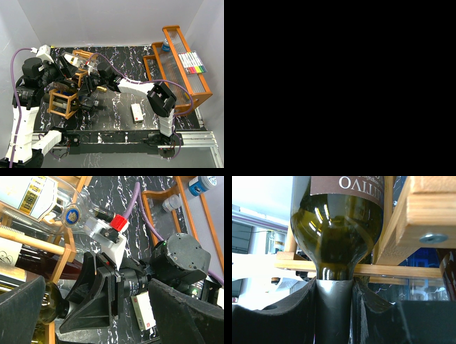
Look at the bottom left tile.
### I'm aiming for the red wine bottle at <7, 253>: left or right from here?
Left.

### Distance the end effector must still advance to draw level with the red wine bottle at <7, 253>?
9.8cm.

